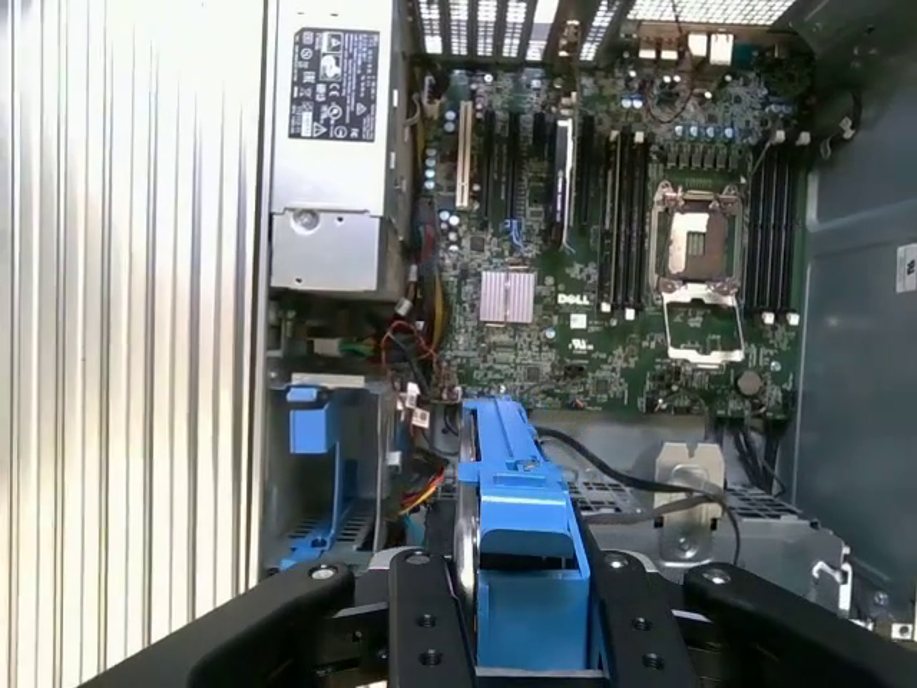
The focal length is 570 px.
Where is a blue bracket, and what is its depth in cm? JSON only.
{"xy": [533, 572], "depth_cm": 10.6}
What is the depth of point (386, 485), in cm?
36.2
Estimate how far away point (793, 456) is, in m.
0.482
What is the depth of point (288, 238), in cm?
33.2
